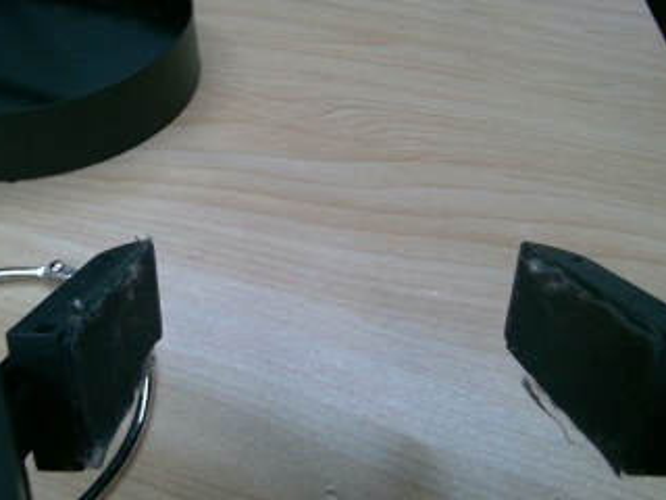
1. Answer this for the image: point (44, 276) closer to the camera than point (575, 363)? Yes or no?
no
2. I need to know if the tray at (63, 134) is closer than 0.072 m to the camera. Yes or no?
no
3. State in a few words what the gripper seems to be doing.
Hovering with its jaws open
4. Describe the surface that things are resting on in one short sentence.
It is a light-coloured surface with a wood grain pattern.
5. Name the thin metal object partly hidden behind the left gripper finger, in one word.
Ring
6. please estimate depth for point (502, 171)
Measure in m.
approx. 0.198 m
